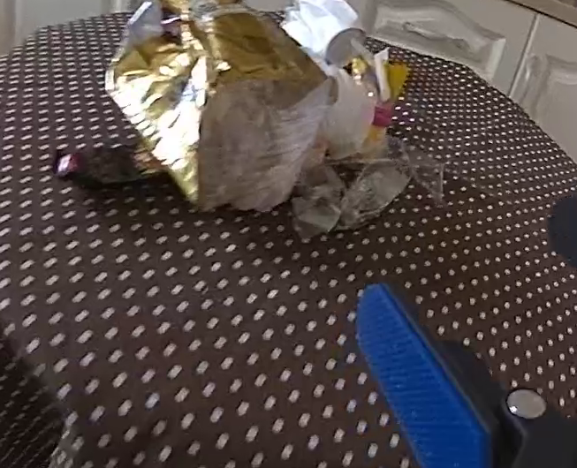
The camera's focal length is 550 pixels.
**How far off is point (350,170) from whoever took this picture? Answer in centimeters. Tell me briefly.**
Looks like 33.9 centimetres.

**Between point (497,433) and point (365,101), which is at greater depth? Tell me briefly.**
Looks like point (365,101).

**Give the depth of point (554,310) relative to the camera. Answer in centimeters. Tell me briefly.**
Depth: 31.7 centimetres.

